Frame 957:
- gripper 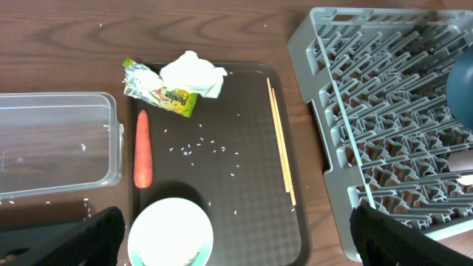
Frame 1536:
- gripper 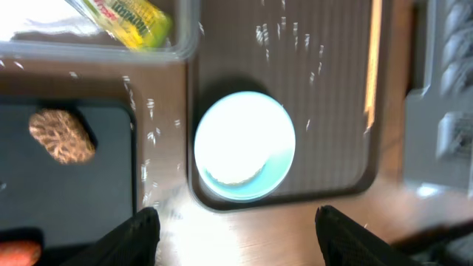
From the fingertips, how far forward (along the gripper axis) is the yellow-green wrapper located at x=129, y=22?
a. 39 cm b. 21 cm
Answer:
b
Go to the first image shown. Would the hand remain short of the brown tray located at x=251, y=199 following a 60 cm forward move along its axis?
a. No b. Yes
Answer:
a
